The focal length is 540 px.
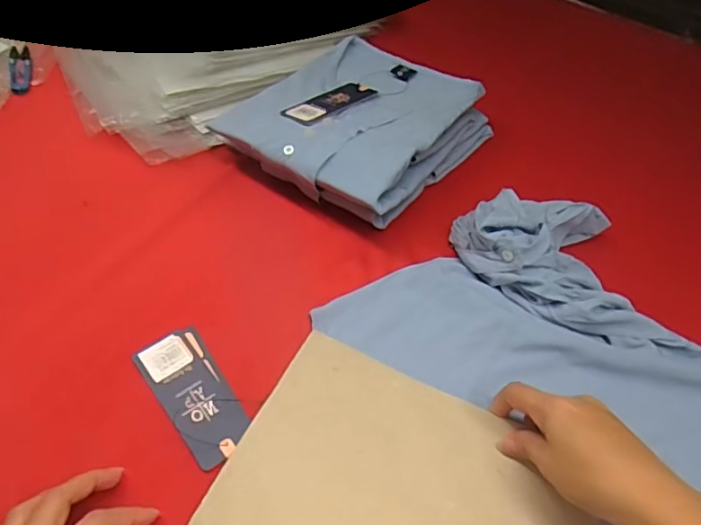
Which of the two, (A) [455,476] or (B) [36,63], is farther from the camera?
(B) [36,63]

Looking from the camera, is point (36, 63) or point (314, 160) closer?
point (314, 160)

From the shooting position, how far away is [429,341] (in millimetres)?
486

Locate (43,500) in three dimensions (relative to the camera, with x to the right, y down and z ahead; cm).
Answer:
(-19.2, 14.8, 33.4)

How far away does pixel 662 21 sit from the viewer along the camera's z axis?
128.9cm

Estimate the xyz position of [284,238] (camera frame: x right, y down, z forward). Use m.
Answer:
(-0.067, -0.024, 0.546)

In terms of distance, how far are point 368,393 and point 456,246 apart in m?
0.185

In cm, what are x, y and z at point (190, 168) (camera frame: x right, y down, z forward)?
(-17.8, -10.4, 59.4)

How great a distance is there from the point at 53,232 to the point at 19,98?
0.245m

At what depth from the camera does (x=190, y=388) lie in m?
0.430

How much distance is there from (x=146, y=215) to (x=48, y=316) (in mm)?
140

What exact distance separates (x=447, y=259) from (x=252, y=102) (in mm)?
279

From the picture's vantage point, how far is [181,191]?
1.885 ft

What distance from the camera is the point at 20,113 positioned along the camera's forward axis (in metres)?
0.631

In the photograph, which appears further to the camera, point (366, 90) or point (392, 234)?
point (366, 90)

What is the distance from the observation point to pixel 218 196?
0.573m

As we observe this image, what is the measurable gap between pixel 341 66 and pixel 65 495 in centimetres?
54.5

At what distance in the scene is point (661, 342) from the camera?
0.479 metres

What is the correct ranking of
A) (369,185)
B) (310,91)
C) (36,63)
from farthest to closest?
(36,63)
(310,91)
(369,185)

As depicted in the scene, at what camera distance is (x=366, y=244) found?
54.5cm

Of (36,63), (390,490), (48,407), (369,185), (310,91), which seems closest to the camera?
(390,490)

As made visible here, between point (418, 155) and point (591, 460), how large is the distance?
13.04 inches

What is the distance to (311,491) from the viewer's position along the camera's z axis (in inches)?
14.95
